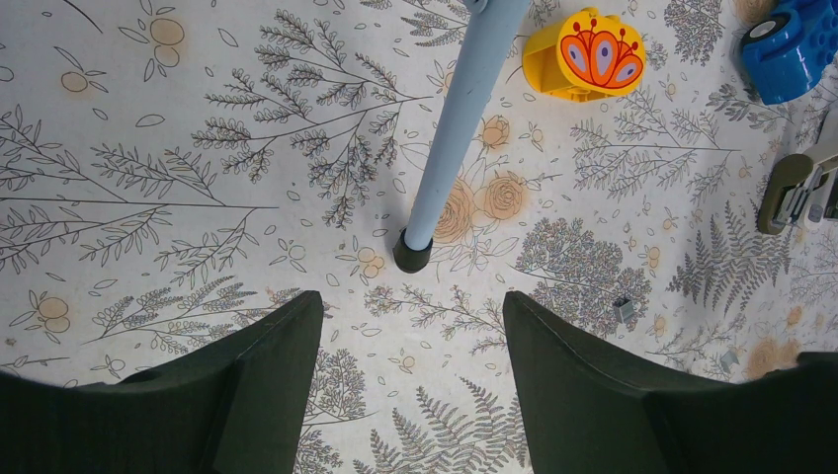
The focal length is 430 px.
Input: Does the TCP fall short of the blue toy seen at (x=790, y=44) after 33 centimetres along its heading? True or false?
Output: false
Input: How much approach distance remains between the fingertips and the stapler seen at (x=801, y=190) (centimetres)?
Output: approximately 16.9 centimetres
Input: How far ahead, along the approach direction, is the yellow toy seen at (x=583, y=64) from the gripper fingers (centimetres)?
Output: approximately 14.0 centimetres
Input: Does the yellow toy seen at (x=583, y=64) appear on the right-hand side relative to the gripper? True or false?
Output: true
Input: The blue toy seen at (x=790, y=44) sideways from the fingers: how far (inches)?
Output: right 10.0 inches
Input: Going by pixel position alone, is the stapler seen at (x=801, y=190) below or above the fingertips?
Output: above
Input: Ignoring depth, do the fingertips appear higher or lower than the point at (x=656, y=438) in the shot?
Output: higher
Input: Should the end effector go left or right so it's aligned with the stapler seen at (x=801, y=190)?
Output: right
